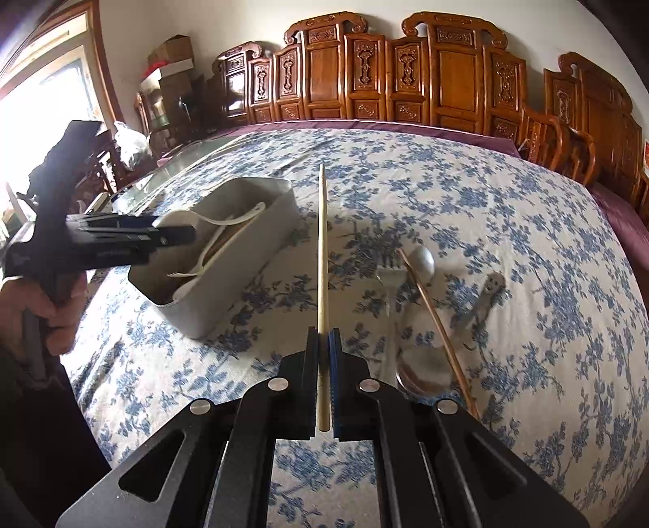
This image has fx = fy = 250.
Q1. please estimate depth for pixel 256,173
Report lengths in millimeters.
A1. roughly 462 millimeters

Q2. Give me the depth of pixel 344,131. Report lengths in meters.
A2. roughly 0.592 meters

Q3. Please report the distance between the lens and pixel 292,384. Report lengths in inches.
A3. roughly 3.2 inches

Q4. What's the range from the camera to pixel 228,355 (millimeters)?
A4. roughly 200 millimeters

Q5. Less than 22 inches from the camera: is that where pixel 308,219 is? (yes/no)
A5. yes

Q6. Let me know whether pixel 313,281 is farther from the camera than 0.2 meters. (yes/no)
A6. yes

